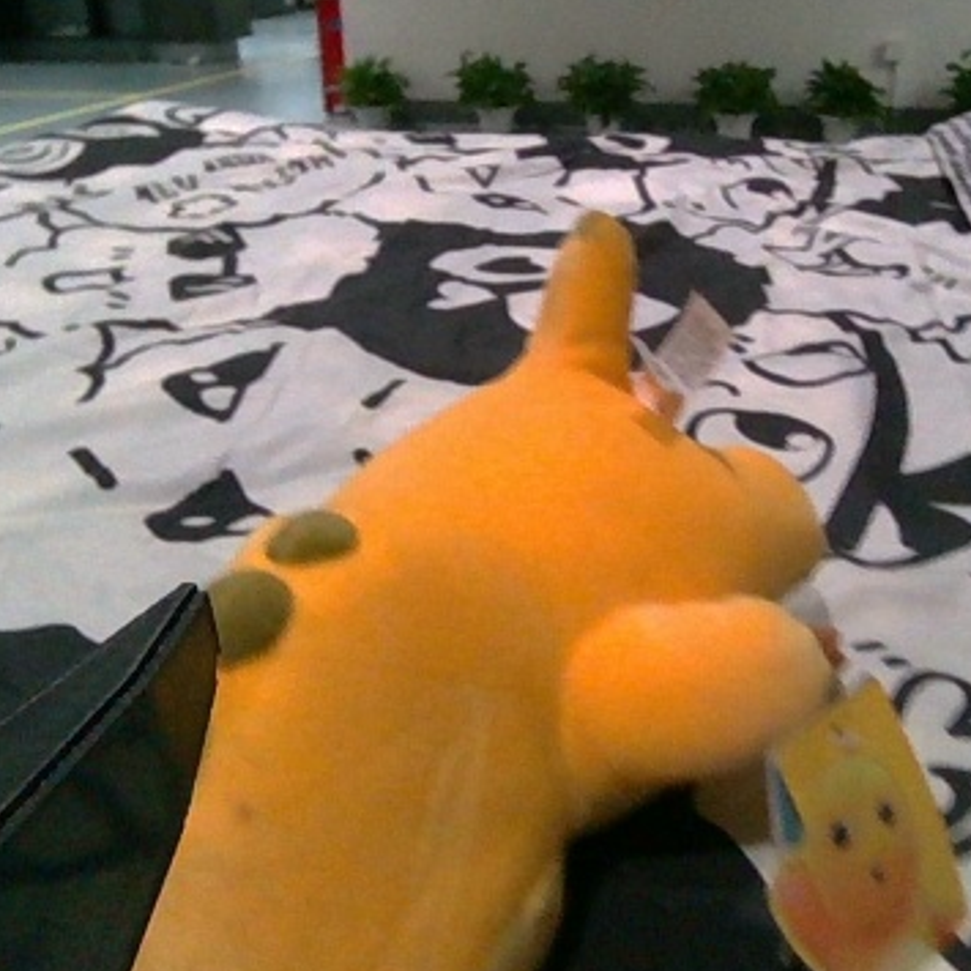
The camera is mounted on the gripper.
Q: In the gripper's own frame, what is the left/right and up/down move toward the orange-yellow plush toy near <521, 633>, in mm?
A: Go 24 mm left and 111 mm down.
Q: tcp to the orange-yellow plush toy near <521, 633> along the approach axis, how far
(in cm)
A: About 11.9 cm along the axis.
